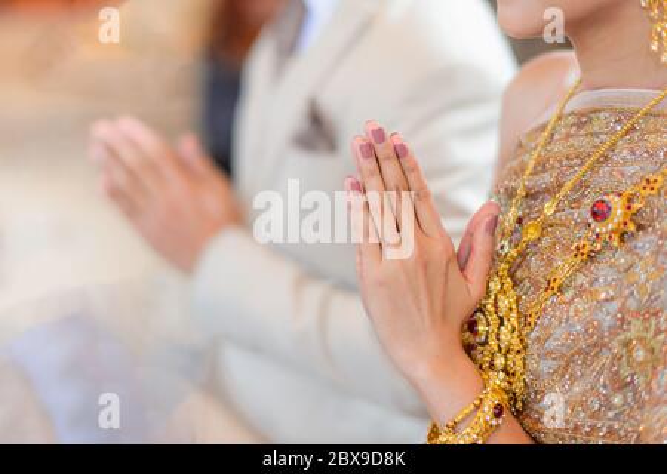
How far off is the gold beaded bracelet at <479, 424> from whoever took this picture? The depth is 99.7 centimeters.
